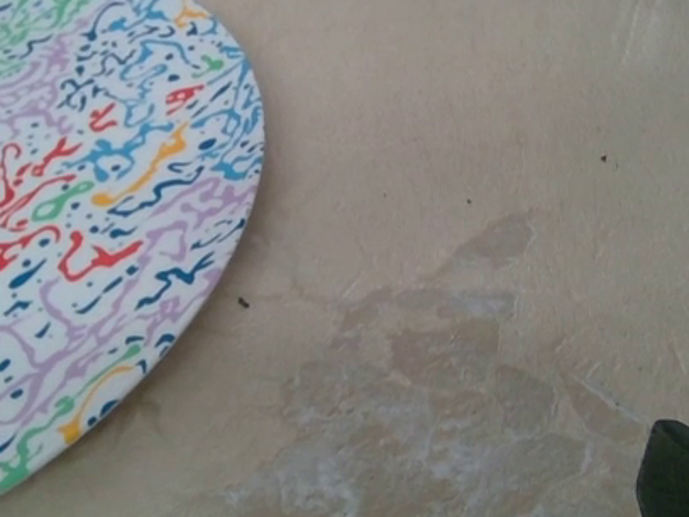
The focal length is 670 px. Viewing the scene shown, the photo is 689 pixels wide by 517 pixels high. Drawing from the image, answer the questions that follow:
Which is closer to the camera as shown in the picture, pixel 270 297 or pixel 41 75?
pixel 270 297

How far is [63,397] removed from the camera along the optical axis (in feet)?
0.533

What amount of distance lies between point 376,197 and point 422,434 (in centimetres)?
7.7

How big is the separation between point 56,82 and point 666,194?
0.701 feet

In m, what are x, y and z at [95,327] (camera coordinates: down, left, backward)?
(0.019, 0.067, -0.177)

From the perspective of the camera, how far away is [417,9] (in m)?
0.268

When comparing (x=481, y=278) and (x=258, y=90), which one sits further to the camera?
(x=258, y=90)

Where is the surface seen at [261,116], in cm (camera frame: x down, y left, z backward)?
(-4.7, 2.7, -21.5)

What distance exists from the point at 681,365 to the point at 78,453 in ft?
0.501

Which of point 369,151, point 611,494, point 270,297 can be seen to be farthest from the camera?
point 369,151

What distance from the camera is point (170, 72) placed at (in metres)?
0.240

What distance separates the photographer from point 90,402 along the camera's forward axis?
0.160 meters

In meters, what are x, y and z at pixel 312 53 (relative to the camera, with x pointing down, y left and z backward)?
(-0.079, 0.012, -0.253)

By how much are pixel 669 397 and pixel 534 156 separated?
85mm

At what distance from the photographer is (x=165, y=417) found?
16.9cm

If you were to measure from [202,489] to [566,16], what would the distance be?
0.218m

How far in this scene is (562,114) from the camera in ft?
0.751

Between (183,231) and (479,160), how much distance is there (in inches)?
3.82

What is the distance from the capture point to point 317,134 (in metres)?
0.227

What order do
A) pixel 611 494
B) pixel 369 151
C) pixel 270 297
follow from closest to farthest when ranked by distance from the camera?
pixel 611 494 < pixel 270 297 < pixel 369 151

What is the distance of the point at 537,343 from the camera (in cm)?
17.9

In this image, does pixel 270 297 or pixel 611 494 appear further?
pixel 270 297

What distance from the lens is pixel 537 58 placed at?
0.809 ft
